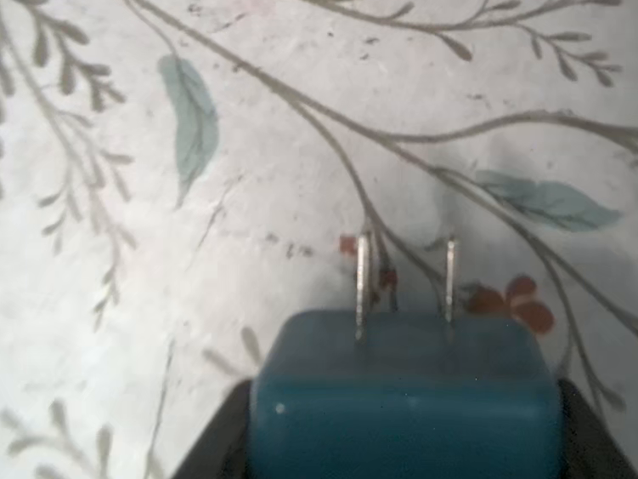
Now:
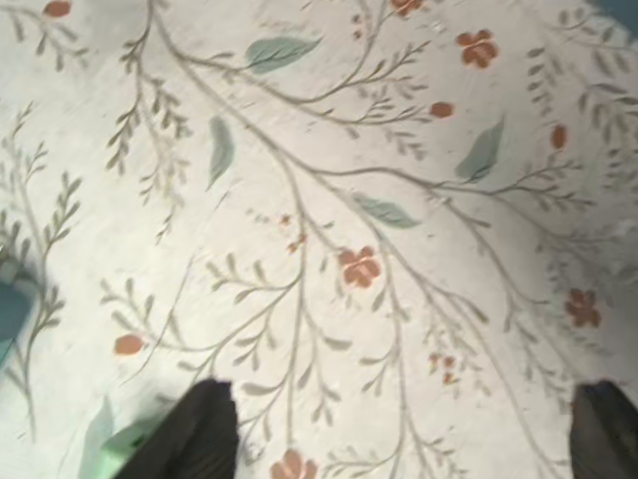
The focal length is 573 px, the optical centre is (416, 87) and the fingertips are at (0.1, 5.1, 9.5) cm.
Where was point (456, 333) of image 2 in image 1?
out of view
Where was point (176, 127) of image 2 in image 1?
[90, 87]
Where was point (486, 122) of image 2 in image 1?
out of view
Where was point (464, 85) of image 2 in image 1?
out of view
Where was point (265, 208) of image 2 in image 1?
[302, 228]
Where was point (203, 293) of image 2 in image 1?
[206, 407]
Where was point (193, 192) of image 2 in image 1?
[149, 215]
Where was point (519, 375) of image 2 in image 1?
out of view
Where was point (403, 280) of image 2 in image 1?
[601, 331]
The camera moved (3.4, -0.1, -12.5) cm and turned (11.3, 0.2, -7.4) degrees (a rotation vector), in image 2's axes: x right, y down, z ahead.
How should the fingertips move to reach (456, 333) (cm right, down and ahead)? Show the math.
Same point in image 1: out of view, so can't triangulate
Depth ≈ 22.1 cm
Right of the camera ≈ 1.5 cm
Down from the camera ≈ 8.8 cm
From the fingertips = (right, down, depth) - fingertips = (1.5, 8.8, 22.1) - (0.1, 5.1, 9.5) = (1.4, 3.7, 12.6) cm
Between the fingers? no
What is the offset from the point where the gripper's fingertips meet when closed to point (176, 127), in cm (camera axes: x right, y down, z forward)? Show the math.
Same point in image 1: (90, 87)
Lens distortion: small
With the camera's turn undone = (90, 87) rotated by (-11.3, -0.2, 7.4) degrees = (79, 158)
Shift in x = 79 - 176 = -97 px
Pixels from centre = 79 - 416 = -337 px
Depth = (focal length × move right - pixels from centre × move ahead) / shift = (573 × 3.4 - (-337) × (-12.5)) / (-97) = (1948.2 - 4212.5) / (-97) = -2264.3 / (-97) = 23.3 cm
Right of the camera = (x - centre x) × depth / focal length = (176 - 416) × 23.3 / 573 = -9.8 cm
Down from the camera = (y - centre y) × depth / focal length = (127 - 87) × 23.3 / 573 = 1.6 cm
From the fingertips = (right, down, depth) - fingertips = (-9.8, 1.6, 23.3) - (0.1, 5.1, 9.5) = (-9.9, -3.5, 13.8) cm
Between the fingers? no
